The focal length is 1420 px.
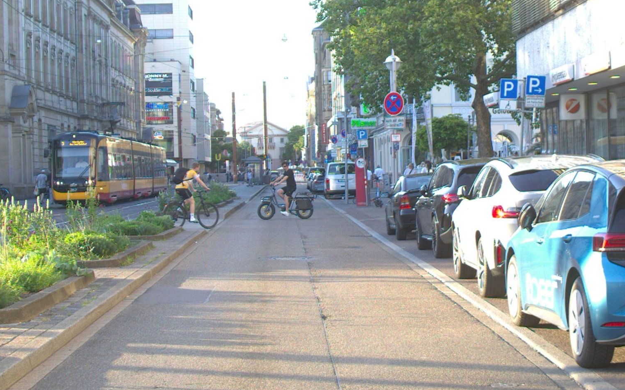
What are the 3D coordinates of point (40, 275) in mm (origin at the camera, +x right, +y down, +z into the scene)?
(-3067, 903, 15930)

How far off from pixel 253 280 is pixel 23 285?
222 inches

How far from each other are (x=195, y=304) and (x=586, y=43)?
18421 mm

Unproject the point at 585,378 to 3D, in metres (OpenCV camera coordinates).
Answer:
(2.03, 1.35, 10.52)

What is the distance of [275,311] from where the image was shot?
601 inches

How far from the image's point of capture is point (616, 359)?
10.4 meters

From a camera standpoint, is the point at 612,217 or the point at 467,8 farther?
the point at 467,8

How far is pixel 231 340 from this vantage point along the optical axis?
500 inches

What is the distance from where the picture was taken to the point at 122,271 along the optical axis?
20.0 m

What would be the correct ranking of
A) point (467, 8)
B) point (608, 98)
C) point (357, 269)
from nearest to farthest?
point (357, 269) → point (608, 98) → point (467, 8)

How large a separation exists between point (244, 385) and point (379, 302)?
20.4 ft

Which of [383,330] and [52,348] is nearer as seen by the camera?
[52,348]

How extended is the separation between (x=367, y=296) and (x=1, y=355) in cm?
692

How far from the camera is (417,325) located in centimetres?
1398

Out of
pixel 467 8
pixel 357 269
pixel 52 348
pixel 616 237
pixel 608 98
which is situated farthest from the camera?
pixel 467 8

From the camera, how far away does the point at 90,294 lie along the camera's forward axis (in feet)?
53.9

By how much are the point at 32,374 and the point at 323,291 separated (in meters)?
7.80

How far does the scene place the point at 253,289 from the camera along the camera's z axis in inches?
723

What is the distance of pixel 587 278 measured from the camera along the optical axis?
11.0m

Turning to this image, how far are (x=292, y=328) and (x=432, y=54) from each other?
40151mm

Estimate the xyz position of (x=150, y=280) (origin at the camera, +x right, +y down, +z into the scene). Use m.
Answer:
(-2.14, 1.13, 18.66)

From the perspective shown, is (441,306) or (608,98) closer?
(441,306)

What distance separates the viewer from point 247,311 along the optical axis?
1534 cm
